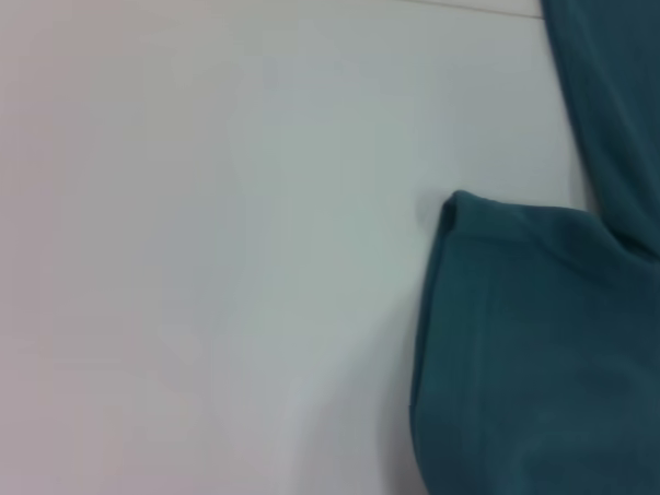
Q1. How far is pixel <648, 75> from me, looking through this camera in m? Answer in JSON.
A1. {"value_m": 0.334}

Q2. What depth does the camera see pixel <278, 273> at in m? Answer in JSON.
A2. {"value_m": 0.248}

Q3. i need the depth for pixel <506, 232>
(in m) Answer in JSON.
A3. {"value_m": 0.281}

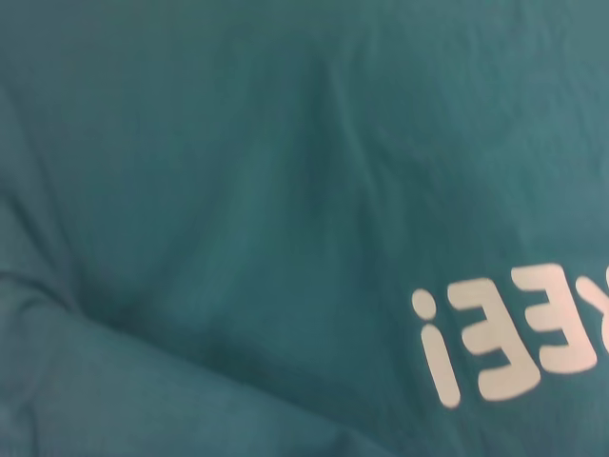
Q4. How far is pixel <336, 341> from me, looking through this camera in m? Answer in JSON.
A4. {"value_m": 0.248}

Q5. What depth does the camera see pixel <204, 29> at in m? Answer in JSON.
A5. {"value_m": 0.303}

Q6. i need the depth for pixel <255, 203>
(in m) Answer in JSON.
A6. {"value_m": 0.266}

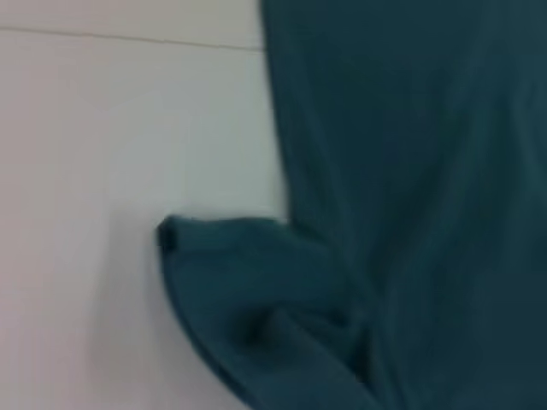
Q7. How far is pixel <257, 390> from me, looking through this camera in m? Answer in JSON.
A7. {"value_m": 0.239}

Q8. What depth does the camera see pixel <508, 178> at in m? Answer in JSON.
A8. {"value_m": 0.337}

Q9. i need the depth for pixel <360, 388>
(in m) Answer in JSON.
A9. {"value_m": 0.251}

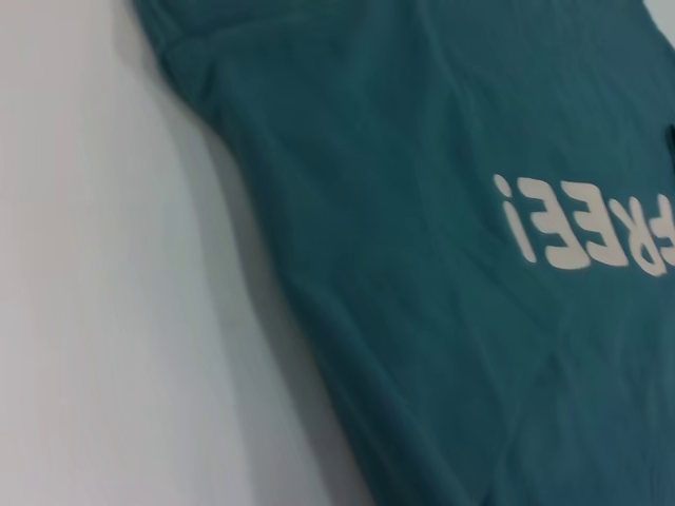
Q10. How far is pixel <417, 94> from me, looking through this camera in m? Answer in JSON.
A10. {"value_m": 0.331}

Q11. What depth does the camera see pixel <305, 261> at in m? Answer in JSON.
A11. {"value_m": 0.235}

Q12. i need the depth for pixel <525, 101>
(in m) Answer in JSON.
A12. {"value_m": 0.394}

